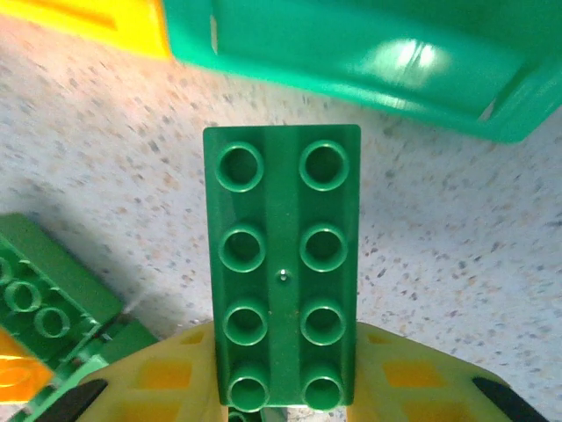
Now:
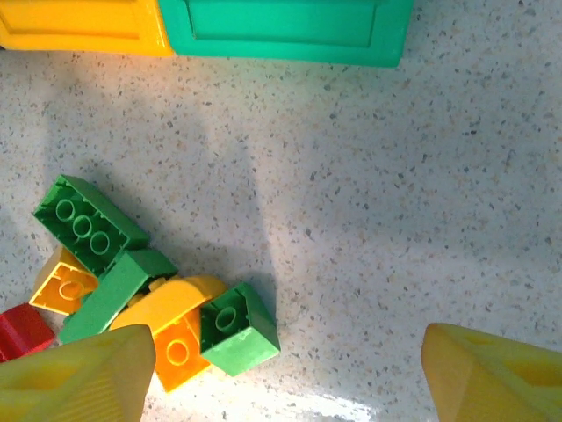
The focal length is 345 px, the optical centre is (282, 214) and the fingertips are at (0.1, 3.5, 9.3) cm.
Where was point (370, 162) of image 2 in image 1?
[428, 242]
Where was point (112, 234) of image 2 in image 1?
[69, 309]
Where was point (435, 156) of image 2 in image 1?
[509, 247]
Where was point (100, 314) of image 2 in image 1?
out of view
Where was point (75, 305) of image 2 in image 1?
[19, 391]
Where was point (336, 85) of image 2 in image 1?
[401, 131]
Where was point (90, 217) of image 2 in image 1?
[34, 284]
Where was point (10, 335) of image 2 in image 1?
out of view
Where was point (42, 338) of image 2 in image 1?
out of view
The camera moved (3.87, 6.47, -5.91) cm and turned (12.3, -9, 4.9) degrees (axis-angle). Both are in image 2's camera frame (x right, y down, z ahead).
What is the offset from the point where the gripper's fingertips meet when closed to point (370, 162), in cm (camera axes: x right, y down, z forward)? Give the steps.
Match in image 1: (428, 242)
Lens distortion: small
Without the rotation = (428, 242) rotated by (-12.3, 9, -4.9) degrees = (510, 308)
Disparity in y = 308 - 162 = 146 px
Pixels from centre = 308 - 214 = 94 px
Depth = (focal length · move down - pixels from centre · move ahead) / disparity = (345 · 6.47 - 94 · (-5.91)) / 146 = (2232.15 - (-555.54)) / 146 = 2787.69 / 146 = 19.1 cm
Right of the camera = (x - centre x) · depth / focal length = (370 - 282) · 19.1 / 345 = 4.9 cm
Down from the camera = (y - centre y) · depth / focal length = (162 - 214) · 19.1 / 345 = -2.9 cm
Offset = (right, down, depth) - fingertips = (4.9, -2.9, 19.1) - (0.1, 3.5, 9.3) = (4.8, -6.4, 9.8) cm
If I closed now, would that point be between the fingertips? no
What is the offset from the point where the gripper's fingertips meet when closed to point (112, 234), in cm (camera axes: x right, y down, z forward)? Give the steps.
Match in image 1: (69, 309)
Lens distortion: small
Without the rotation = (69, 309) rotated by (-12.3, 9, -4.9) degrees = (135, 400)
Disparity in y = 400 - 234 = 166 px
Pixels from centre = 400 - 214 = 186 px
Depth = (focal length · move down - pixels from centre · move ahead) / disparity = (345 · 6.47 - 186 · (-5.91)) / 166 = (2232.15 - (-1099.26)) / 166 = 3331.41 / 166 = 20.1 cm
Right of the camera = (x - centre x) · depth / focal length = (112 - 282) · 20.1 / 345 = -9.9 cm
Down from the camera = (y - centre y) · depth / focal length = (234 - 214) · 20.1 / 345 = 1.2 cm
Offset = (right, down, depth) - fingertips = (-9.9, 1.2, 20.1) - (0.1, 3.5, 9.3) = (-10.0, -2.3, 10.8) cm
If I closed now, would that point be between the fingertips? no
